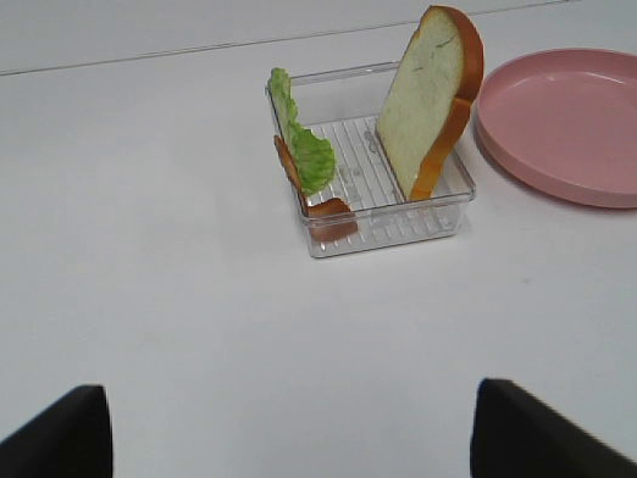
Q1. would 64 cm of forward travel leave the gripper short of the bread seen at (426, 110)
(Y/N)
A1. N

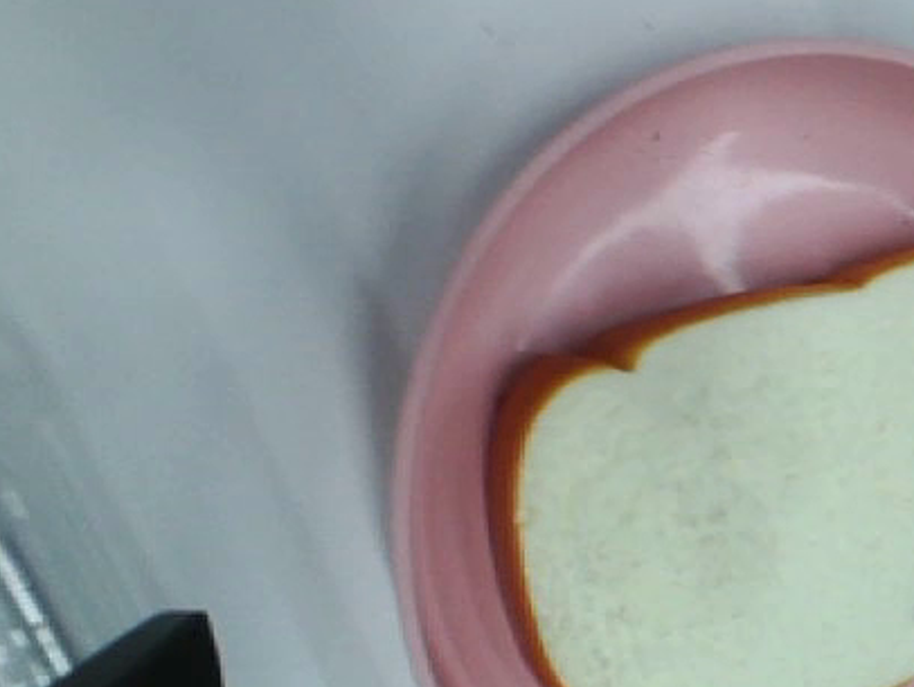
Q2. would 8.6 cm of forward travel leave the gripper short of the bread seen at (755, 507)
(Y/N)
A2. Y

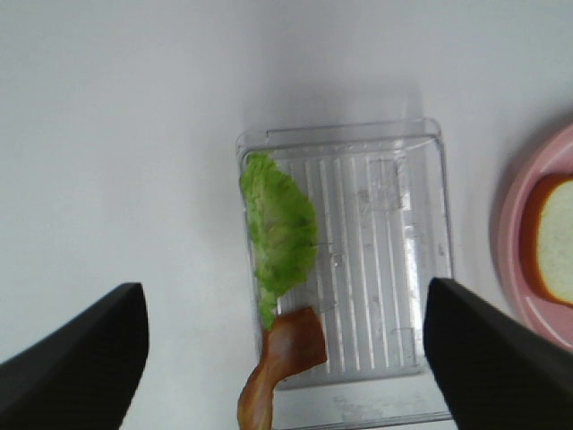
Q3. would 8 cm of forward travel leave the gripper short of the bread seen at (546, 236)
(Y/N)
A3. Y

